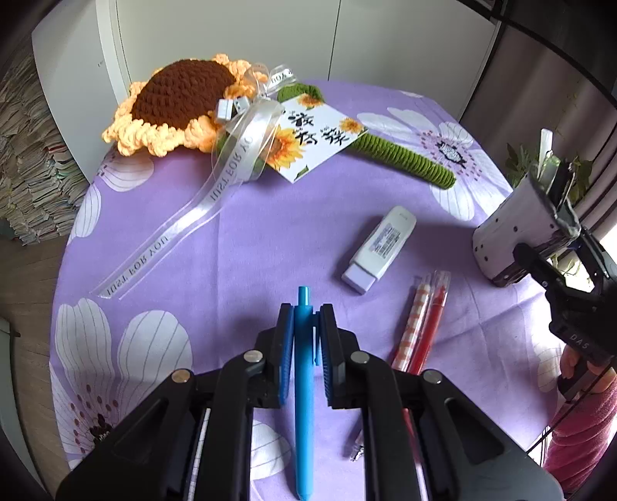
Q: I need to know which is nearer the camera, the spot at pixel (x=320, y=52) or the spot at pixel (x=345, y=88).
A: spot at pixel (x=345, y=88)
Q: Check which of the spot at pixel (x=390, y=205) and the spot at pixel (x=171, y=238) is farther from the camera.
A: spot at pixel (x=390, y=205)
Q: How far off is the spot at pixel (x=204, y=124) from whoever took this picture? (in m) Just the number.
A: 0.193
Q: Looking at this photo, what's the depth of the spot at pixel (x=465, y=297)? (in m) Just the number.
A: 0.162
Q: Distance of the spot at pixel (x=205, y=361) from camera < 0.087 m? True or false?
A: False
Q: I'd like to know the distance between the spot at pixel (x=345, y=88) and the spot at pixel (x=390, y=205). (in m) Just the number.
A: 0.269
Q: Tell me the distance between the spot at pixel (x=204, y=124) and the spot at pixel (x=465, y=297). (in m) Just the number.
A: 0.285
